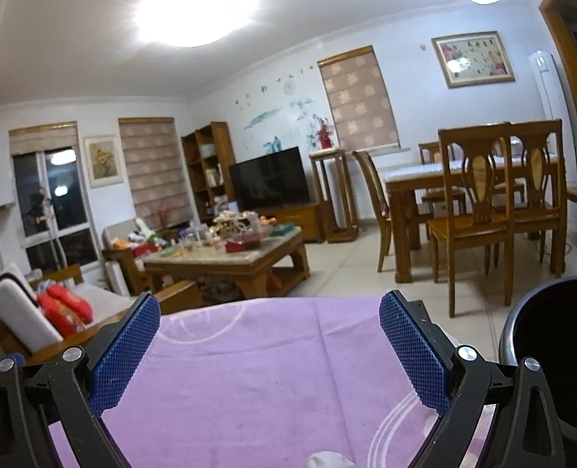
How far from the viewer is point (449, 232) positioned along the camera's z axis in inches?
49.21

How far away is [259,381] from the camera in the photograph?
0.27m

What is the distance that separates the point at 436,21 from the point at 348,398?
157.36 inches

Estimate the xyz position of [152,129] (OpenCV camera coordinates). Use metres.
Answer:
(-2.219, -1.730, 3.919)

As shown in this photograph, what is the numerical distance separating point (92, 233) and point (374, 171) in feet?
11.61

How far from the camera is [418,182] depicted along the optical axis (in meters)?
1.64

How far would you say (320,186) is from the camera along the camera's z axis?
3372mm

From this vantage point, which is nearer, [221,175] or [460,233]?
[460,233]

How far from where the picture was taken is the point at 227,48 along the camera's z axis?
3.04 m

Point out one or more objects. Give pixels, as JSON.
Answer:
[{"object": "black bin", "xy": [567, 352]}]

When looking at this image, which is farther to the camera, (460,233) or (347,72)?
(347,72)

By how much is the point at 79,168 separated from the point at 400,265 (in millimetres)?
3975

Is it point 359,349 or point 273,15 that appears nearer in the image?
point 359,349

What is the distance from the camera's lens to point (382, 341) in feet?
0.90

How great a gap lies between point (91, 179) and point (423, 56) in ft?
15.46

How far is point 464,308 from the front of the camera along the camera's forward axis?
1.36 metres

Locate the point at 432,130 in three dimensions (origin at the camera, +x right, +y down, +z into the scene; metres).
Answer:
(1.807, -1.253, 2.902)

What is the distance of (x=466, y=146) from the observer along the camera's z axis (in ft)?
3.56
